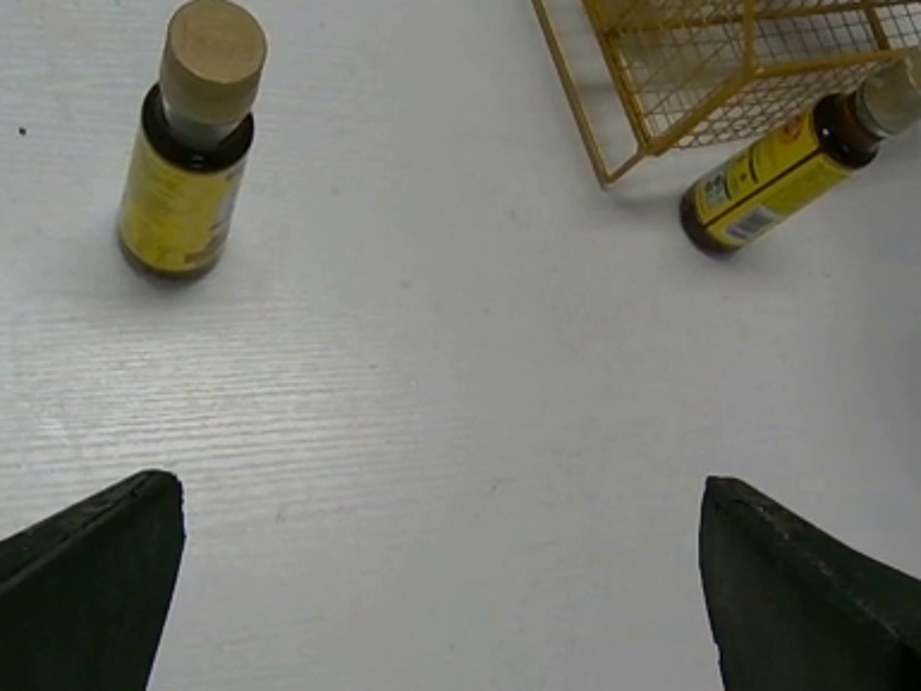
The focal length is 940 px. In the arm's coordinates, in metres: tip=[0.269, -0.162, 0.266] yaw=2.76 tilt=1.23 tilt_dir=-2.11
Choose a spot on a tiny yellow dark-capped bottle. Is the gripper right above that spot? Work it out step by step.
Tiny yellow dark-capped bottle: pixel (197, 108)
Spot straight below the gripper: (197, 603)
Gap right in the image: about -0.032 m
Gap up in the image: about 0.131 m
Image right, in the arm's axes = (cos(yaw), sin(yaw)) = (cos(2.76), sin(2.76)) = (-0.928, 0.372)
Image up, in the arm's axes = (-sin(yaw), cos(yaw)) = (-0.372, -0.928)
Move = gap right * image right + gap up * image up = -0.032 * (-0.928, 0.372) + 0.131 * (-0.372, -0.928) = (-0.019, -0.133) m
Target = tip + move = (0.269, -0.162) + (-0.019, -0.133) = (0.250, -0.295) m
Length of the move = sqrt((-0.019)^2 + (-0.133)^2) = 0.134 m
Lined up (within 0.02 m)? 0.134 >= 0.02, so no
